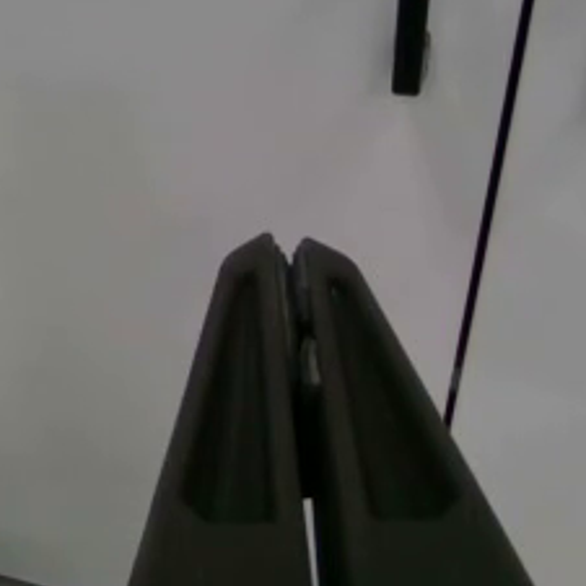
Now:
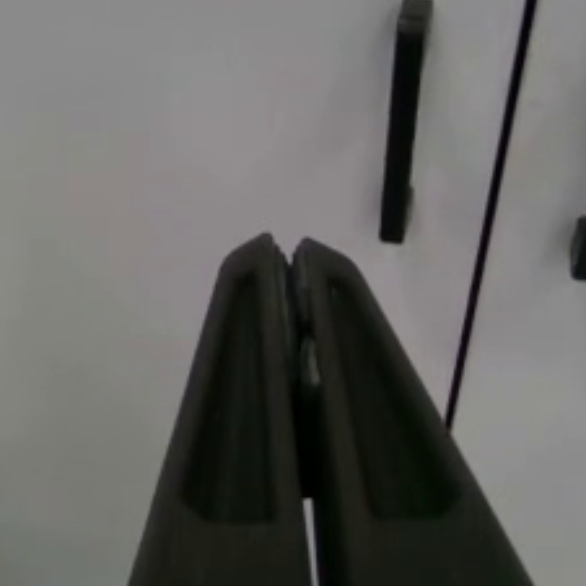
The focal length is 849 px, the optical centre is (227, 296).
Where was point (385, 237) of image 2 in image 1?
[397, 91]
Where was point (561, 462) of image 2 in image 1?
out of view
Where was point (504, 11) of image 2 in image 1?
out of view
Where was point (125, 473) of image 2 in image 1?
[112, 401]
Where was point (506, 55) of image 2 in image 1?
out of view
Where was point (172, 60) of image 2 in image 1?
out of view
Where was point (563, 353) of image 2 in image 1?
out of view
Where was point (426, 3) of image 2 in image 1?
out of view
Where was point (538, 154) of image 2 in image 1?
out of view
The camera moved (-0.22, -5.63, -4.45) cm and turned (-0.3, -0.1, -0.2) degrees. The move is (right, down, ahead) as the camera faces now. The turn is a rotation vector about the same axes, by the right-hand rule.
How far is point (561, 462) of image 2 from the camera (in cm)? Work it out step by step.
Match in image 1: out of view, so can't triangulate
Estimated depth ≈ 44.3 cm
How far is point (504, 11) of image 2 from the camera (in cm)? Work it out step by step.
Match in image 1: out of view, so can't triangulate
Estimated depth ≈ 31.1 cm
